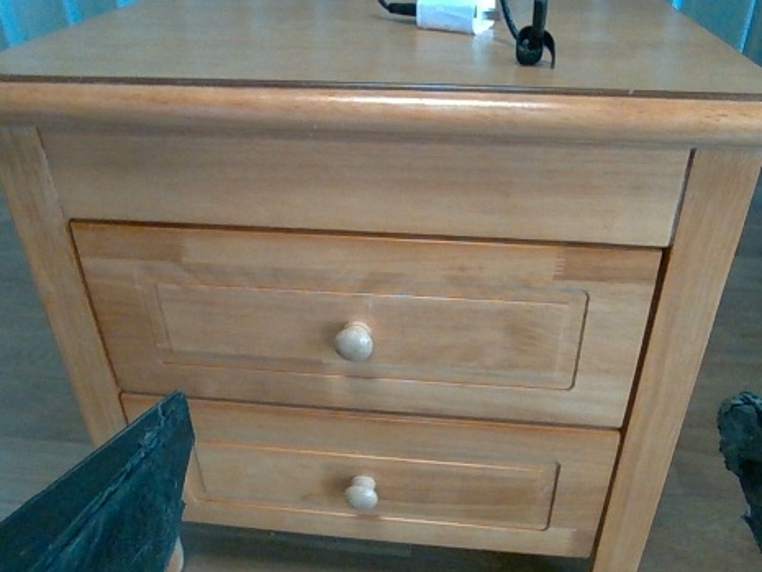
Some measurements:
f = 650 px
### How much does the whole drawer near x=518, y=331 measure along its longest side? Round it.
Around 38 cm

